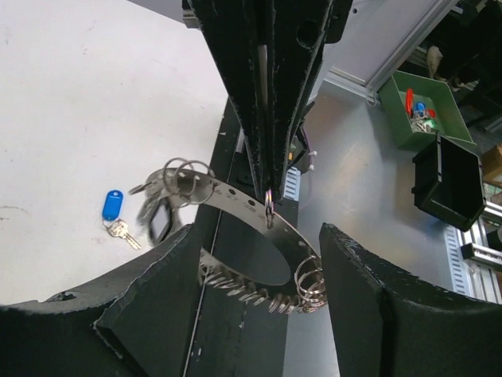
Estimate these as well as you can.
The blue-capped key located at (114, 197) is to the right of the end effector, true? True or false?
False
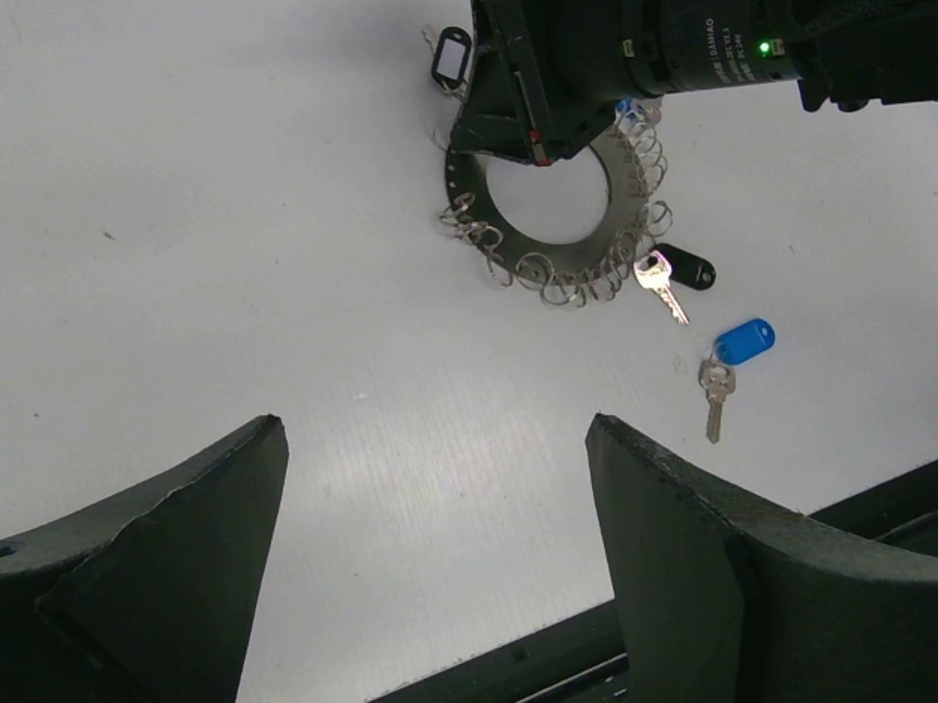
The blue-capped key located at (740, 344) is to the right of the end effector, true? True or false?
True
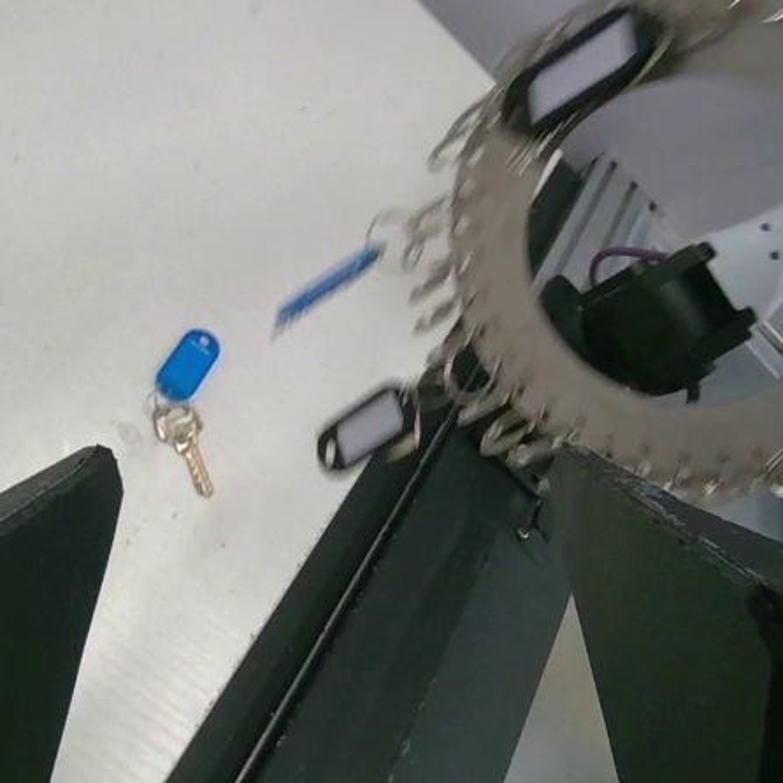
The black-tagged key located at (597, 62) is to the right of the end effector, true? True or false?
True
